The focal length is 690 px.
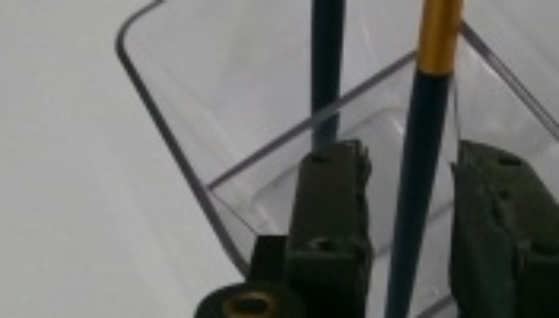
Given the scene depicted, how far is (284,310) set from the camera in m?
0.071

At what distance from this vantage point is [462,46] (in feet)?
0.442

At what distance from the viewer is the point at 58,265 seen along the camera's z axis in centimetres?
25.5

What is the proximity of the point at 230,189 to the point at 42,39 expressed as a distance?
0.634 ft

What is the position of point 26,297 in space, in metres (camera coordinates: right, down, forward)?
(-0.089, 0.049, 0.253)

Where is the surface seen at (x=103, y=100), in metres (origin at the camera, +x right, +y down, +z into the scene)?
(-0.069, -0.023, 0.279)

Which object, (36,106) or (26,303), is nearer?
(26,303)

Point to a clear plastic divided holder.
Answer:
(303, 128)

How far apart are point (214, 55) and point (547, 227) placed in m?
0.109

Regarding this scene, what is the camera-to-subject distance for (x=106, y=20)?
295mm

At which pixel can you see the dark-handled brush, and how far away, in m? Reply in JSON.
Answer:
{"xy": [424, 138], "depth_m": 0.134}

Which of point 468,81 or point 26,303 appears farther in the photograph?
point 26,303

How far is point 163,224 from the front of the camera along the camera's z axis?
9.81 inches

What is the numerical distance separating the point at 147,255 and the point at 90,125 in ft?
0.202

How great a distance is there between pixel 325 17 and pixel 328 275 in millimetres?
98

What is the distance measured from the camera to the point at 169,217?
25.0 centimetres

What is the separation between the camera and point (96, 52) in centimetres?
29.0

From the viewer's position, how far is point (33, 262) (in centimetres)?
25.8
